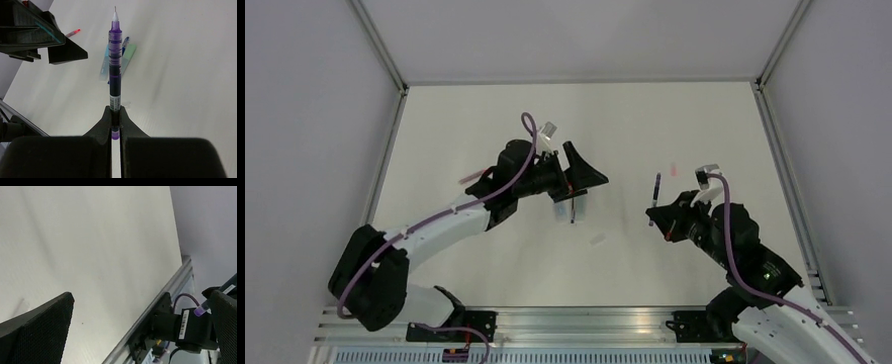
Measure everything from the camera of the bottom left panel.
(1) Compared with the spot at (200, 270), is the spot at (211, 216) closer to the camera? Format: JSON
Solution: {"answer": true}
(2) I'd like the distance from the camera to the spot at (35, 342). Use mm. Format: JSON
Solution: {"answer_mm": 102}
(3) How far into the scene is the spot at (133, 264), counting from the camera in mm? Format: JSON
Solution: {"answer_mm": 484}
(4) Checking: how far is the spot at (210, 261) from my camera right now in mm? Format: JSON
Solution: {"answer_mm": 723}
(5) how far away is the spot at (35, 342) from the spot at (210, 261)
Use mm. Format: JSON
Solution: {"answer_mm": 708}
